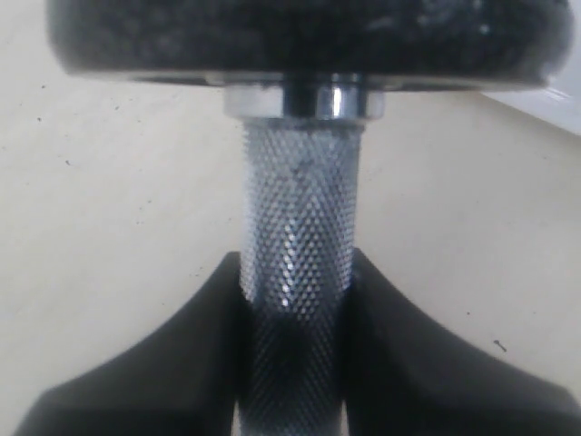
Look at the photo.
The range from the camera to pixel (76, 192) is 22.9 centimeters.
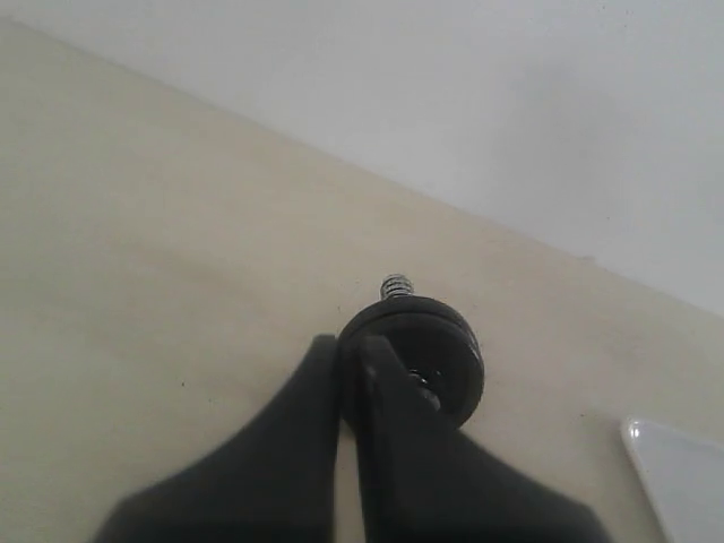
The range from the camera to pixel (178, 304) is 35.7 centimeters.
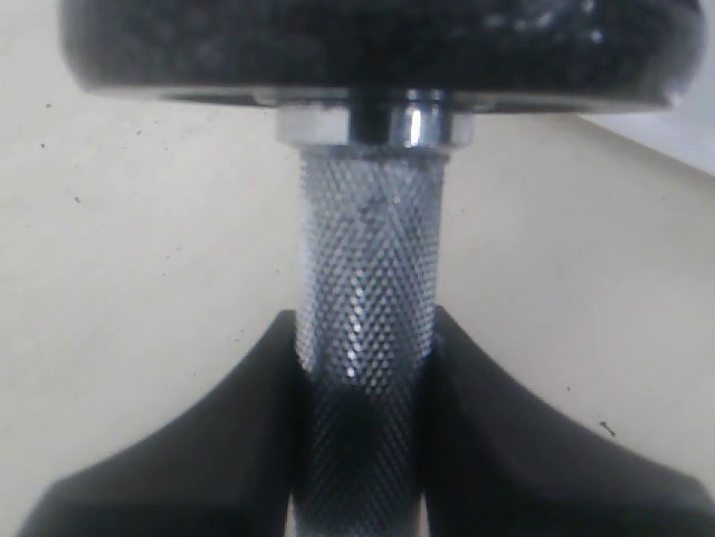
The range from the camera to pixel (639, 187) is 19.8 centimeters.
